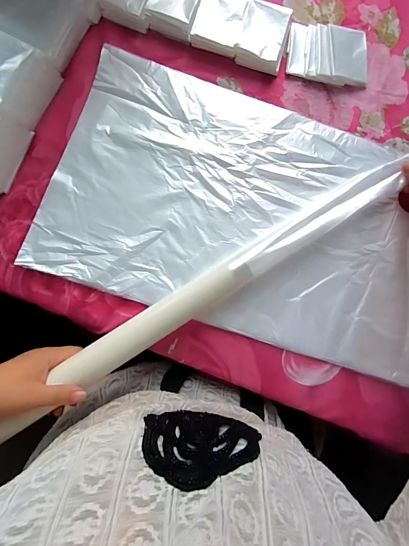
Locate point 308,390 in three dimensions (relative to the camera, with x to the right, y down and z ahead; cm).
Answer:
(14.0, 14.9, 40.2)

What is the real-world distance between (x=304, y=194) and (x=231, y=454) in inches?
11.92

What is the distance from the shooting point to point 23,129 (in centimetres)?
39.2

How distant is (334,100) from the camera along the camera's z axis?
0.385 m

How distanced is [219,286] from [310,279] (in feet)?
0.417

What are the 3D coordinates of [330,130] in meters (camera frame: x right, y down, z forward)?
(0.181, -0.204, 0.380)

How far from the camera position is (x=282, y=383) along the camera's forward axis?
1.325 ft

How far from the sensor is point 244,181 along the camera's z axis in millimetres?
391

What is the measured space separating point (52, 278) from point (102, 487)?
0.260 metres

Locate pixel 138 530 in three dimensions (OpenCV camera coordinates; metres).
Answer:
(-0.038, 0.160, 0.224)

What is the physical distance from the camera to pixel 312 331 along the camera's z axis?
389 millimetres

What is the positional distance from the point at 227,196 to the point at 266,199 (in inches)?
2.12

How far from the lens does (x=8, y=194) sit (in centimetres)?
41.0

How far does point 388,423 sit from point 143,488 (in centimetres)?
32.8

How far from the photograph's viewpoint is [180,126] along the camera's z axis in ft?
1.287

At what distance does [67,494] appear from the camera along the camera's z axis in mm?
233

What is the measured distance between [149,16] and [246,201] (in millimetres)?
289

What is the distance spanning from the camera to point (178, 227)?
400mm
